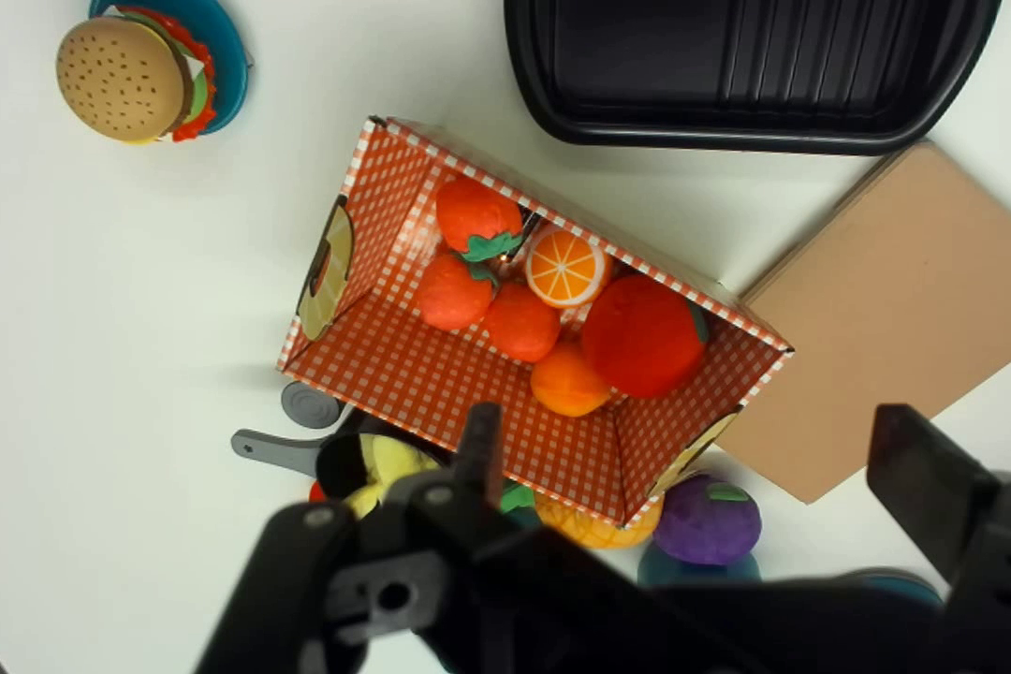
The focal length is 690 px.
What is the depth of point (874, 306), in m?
0.469
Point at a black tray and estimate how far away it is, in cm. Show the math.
Location: (786, 76)
Edge pixels: (517, 77), (966, 77)
Apparent size = 966 - 517 = 449 px
Physical size: about 24.8 cm
Distance from the camera = focal length * physical size / apparent size = 690 * 24.8 / 449 = 38.1 cm
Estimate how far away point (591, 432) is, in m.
0.513
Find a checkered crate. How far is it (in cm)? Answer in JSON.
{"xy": [408, 371], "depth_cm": 47.4}
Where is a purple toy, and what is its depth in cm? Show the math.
Location: (708, 530)
Edge pixels: (697, 563), (723, 481)
Apparent size = sqrt((723 - 697)^2 + (563 - 481)^2) = 86 px
Physical size: about 6.7 cm
Distance from the camera = focal length * physical size / apparent size = 690 * 6.7 / 86 = 53.8 cm
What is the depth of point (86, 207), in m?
0.493
